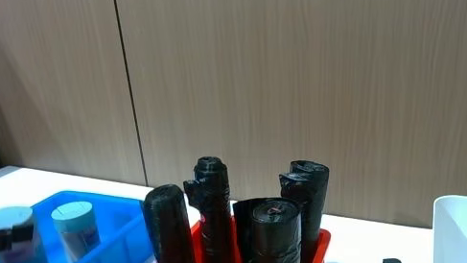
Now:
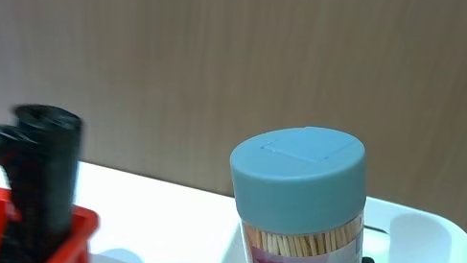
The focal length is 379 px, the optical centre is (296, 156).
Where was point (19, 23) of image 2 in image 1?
[249, 117]
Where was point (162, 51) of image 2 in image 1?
[344, 121]
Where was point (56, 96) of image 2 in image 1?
[269, 162]
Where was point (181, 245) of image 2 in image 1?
[374, 259]
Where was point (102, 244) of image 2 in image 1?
hidden
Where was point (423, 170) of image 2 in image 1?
out of view
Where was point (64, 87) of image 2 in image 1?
[275, 155]
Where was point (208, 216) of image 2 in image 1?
[386, 239]
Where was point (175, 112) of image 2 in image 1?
[353, 163]
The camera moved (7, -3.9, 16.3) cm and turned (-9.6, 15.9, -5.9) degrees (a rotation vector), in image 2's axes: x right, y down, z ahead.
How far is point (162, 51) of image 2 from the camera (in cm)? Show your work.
Match in image 1: (344, 121)
Lens distortion: small
Corrected for the turn = (344, 121) rotated by (9.6, -15.9, 5.9) degrees = (245, 55)
Disparity in x = 245 - 162 = 83 px
Pixels from centre = 245 - 296 = -51 px
Depth = (focal length · move right - pixels from centre · move ahead) / disparity = (379 · 7 - (-51) · 16.3) / 83 = (2653 - (-831.3)) / 83 = 3484.3 / 83 = 42.0 cm
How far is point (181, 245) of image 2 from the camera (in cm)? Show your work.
Match in image 1: (374, 259)
Lens distortion: small
Corrected for the turn = (374, 259) rotated by (9.6, -15.9, 5.9) degrees = (260, 194)
Disparity in x = 260 - 181 = 79 px
Pixels from centre = 260 - 296 = -36 px
Depth = (focal length · move right - pixels from centre · move ahead) / disparity = (379 · 7 - (-36) · 16.3) / 79 = (2653 - (-586.8)) / 79 = 3239.8 / 79 = 41.0 cm
